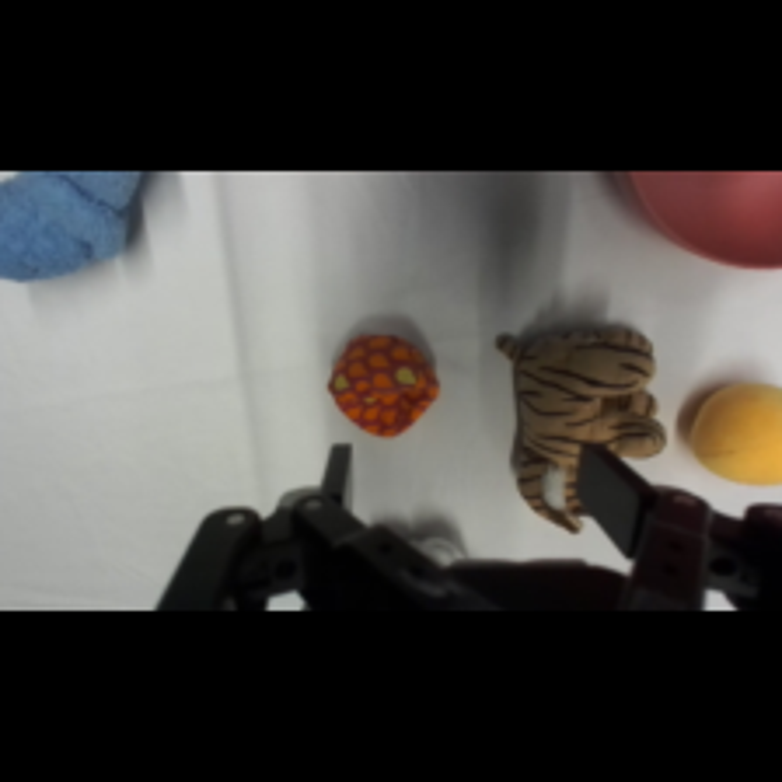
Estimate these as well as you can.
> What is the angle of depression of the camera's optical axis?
Approx. 72°.
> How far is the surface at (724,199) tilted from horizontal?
Approx. 15°.
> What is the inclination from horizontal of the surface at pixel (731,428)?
Approx. 55°.
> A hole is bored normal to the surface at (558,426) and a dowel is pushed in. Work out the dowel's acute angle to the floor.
Approx. 59°.
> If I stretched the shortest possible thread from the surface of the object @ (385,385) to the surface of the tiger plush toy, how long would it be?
Approx. 45 mm.
